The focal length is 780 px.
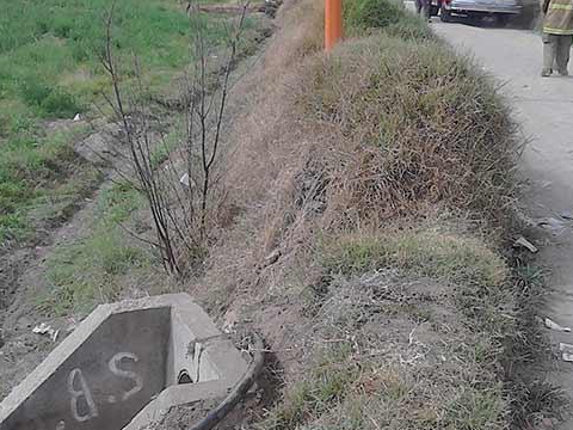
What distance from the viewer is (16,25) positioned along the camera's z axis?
20.8 metres

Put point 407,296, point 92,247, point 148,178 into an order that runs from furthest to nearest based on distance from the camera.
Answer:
point 92,247 → point 148,178 → point 407,296

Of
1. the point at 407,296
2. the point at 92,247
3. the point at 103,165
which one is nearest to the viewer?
the point at 407,296

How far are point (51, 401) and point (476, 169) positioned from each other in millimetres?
3256

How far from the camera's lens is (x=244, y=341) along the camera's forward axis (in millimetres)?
4423

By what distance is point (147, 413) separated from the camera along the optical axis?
3846mm

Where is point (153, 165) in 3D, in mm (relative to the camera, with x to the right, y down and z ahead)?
(-1231, -459, 7238)

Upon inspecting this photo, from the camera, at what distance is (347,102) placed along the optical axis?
594 cm

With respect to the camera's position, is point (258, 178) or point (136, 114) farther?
point (136, 114)

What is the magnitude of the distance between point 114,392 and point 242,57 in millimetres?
13096

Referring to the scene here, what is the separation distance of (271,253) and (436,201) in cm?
121

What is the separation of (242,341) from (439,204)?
173cm

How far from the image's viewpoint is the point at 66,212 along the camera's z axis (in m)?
9.02

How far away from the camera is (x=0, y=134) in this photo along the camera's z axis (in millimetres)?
11422

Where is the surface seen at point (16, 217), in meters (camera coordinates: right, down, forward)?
(-2.93, 0.03, 8.53)

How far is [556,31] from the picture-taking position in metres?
12.2

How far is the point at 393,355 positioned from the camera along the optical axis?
3.61 m

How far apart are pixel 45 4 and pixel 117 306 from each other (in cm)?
2451

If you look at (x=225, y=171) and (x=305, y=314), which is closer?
(x=305, y=314)

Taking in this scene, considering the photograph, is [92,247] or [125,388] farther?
[92,247]

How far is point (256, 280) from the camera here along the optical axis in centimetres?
533

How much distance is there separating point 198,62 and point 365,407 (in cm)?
497

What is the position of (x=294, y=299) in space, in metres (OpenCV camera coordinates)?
(0.05, 0.49, 4.56)
